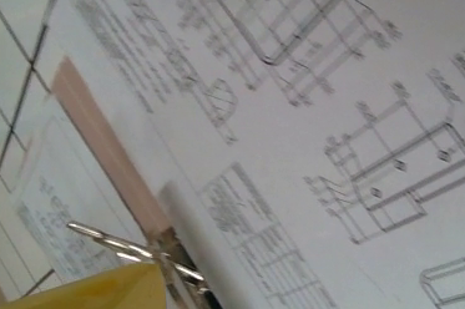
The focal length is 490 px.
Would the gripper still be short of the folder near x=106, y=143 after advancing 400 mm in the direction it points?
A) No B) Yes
A) No
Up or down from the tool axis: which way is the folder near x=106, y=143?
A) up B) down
B) down
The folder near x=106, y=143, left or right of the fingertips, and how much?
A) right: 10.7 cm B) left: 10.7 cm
B) left: 10.7 cm
